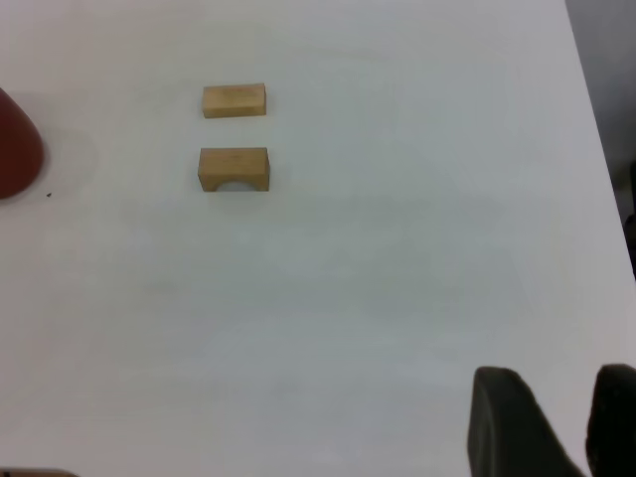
sensor-to-point at (203, 329) distance (metres) ... 0.489
depth to the cup at pixel (16, 150) (metres) ... 0.537
point-to-point distance the point at (295, 373)–the cup at pixel (16, 150) (metres) ... 0.315
the point at (177, 306) distance from viewpoint (metres) ... 0.499
